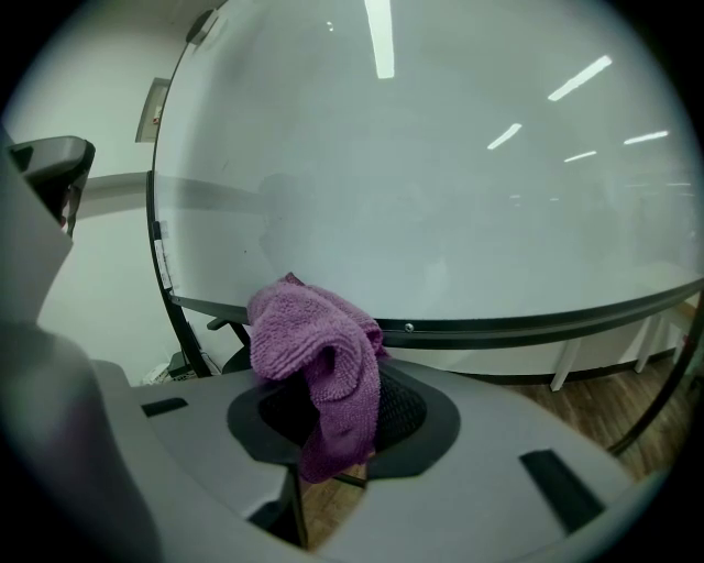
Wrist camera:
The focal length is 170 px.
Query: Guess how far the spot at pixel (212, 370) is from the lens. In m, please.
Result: 0.751m.
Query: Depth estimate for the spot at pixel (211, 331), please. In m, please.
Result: 0.734m.
